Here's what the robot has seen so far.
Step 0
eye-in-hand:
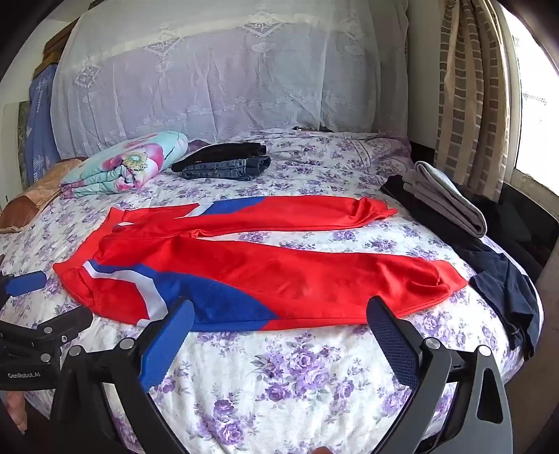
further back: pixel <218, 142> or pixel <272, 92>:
pixel <218, 142>
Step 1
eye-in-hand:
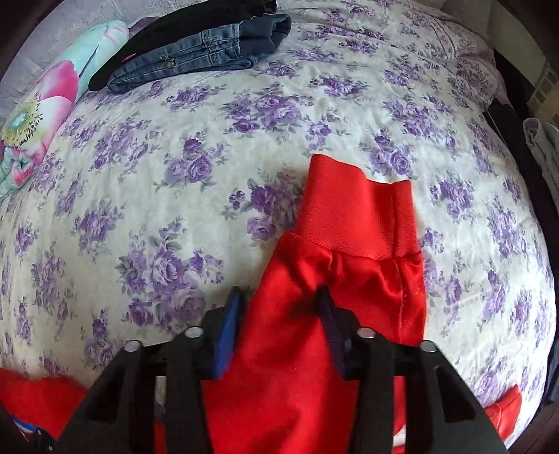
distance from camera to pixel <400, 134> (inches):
6.3
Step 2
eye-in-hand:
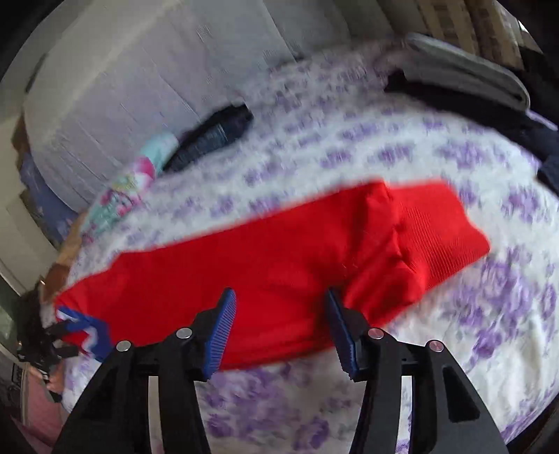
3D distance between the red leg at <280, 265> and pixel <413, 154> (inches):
7.5
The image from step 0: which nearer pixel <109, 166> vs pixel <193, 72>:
pixel <109, 166>
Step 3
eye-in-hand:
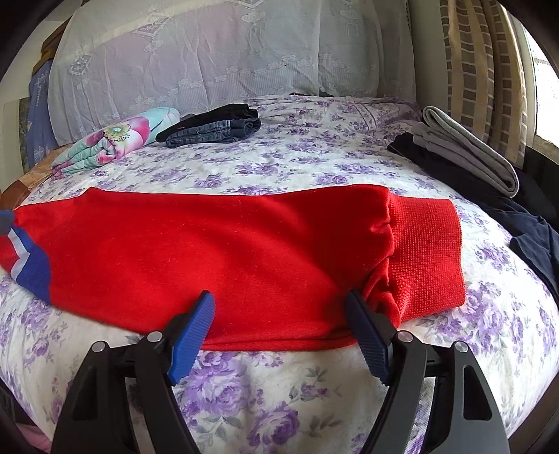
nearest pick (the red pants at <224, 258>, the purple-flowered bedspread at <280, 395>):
purple-flowered bedspread
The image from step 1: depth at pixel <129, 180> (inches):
5.7
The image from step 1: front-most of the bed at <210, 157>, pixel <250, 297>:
pixel <250, 297>
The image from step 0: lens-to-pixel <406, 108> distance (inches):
29.4
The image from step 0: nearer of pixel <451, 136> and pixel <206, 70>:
pixel <451, 136>
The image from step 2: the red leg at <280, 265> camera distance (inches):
5.8
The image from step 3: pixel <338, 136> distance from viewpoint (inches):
21.8
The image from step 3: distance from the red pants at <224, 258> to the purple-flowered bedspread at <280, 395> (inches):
3.5
